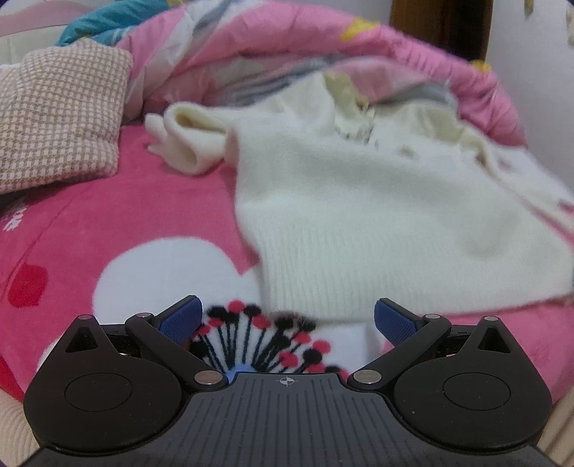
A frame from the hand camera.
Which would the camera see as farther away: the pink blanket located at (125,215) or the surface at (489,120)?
The surface at (489,120).

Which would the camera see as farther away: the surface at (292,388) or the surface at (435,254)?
The surface at (435,254).

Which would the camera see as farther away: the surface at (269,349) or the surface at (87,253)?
The surface at (87,253).

